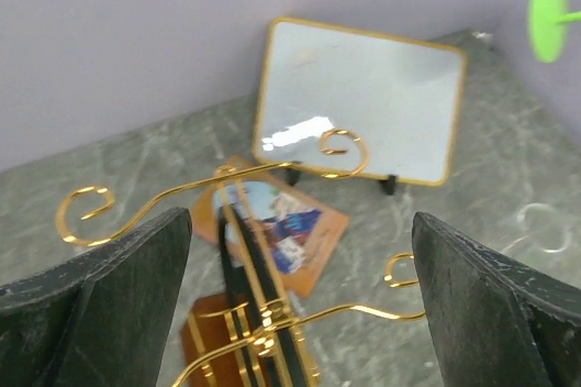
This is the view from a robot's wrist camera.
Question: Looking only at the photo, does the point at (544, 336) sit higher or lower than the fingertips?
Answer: Lower.

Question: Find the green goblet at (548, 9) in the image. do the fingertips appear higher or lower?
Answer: Lower.

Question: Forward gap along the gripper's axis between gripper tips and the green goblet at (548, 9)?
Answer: 26.7 centimetres.

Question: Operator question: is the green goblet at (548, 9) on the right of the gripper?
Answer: Yep.

